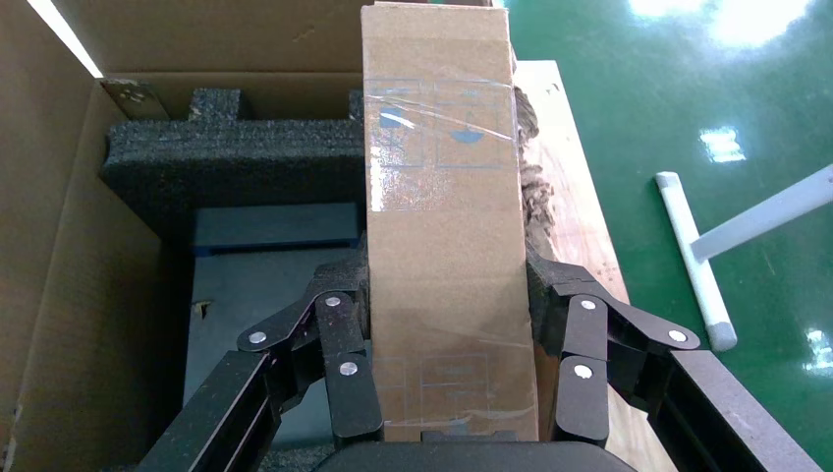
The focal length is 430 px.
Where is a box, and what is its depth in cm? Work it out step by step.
Pixel: (446, 253)
Opposite edges: (367, 227), (520, 217)
Apparent size = √((520 - 367)² + (227 - 217)²) = 153 px
Physical size ≈ 5.1 cm
Distance from the camera = focal length × physical size / apparent size = 430 × 5.1 / 153 = 14.3 cm
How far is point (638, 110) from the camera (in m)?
1.30
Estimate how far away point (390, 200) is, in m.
0.14
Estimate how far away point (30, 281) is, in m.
0.27
